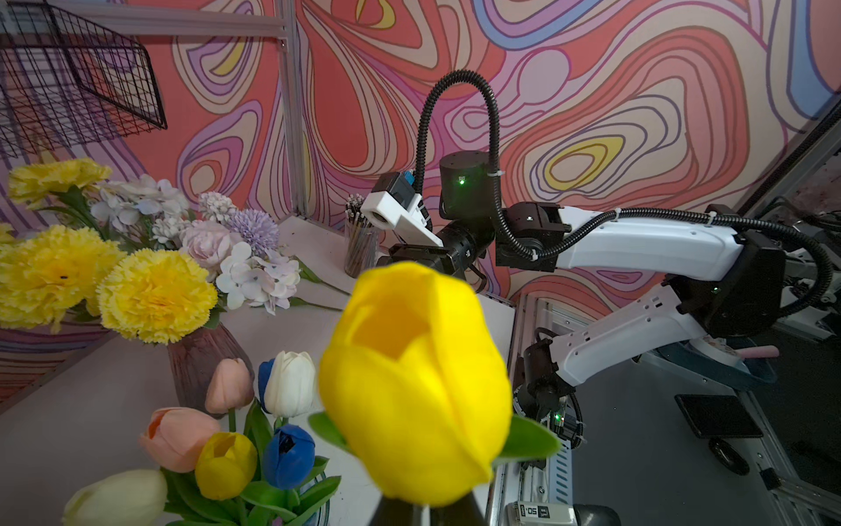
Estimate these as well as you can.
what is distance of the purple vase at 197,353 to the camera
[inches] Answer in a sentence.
Looking through the camera, the purple vase at 197,353 is about 15.4 inches away.

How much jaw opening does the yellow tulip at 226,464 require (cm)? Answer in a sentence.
To grasp the yellow tulip at 226,464, the gripper must open about 3.4 centimetres.

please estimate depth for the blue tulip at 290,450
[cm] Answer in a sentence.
In this image, the depth of the blue tulip at 290,450 is roughly 18.2 centimetres.

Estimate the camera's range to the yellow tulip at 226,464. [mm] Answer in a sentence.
The yellow tulip at 226,464 is at a depth of 177 millimetres.

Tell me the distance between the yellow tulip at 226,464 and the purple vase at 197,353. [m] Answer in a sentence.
A straight line from the yellow tulip at 226,464 to the purple vase at 197,353 would be 0.280 metres long.

